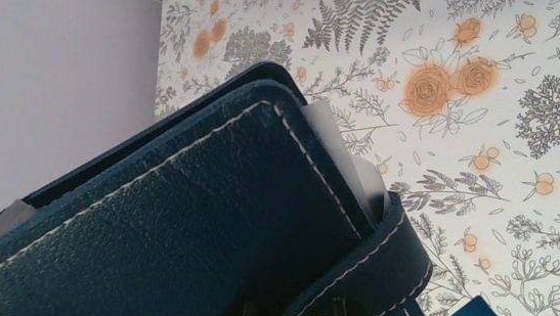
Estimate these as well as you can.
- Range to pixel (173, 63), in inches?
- approximately 26.9 inches
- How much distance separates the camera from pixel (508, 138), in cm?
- approximately 32.1 centimetres
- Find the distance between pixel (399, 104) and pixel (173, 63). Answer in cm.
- approximately 41.0 centimetres
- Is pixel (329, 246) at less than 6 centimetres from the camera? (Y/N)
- N
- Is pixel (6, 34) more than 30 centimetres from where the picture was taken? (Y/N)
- Y
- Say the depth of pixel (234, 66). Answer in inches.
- approximately 22.4 inches
